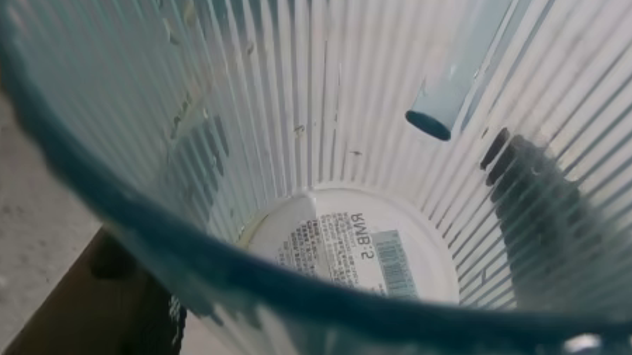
measured depth of point (73,251): 24.3 centimeters.
3D distance between point (117,310) and point (6,229): 17.4 centimeters.
less depth (point (37,275) vs point (117,310)): Point (117,310).
point (38,289) depth value: 22.4 centimeters.
distance point (37,275) to point (23,157): 5.8 centimeters.
depth to point (6,229): 20.8 centimeters.
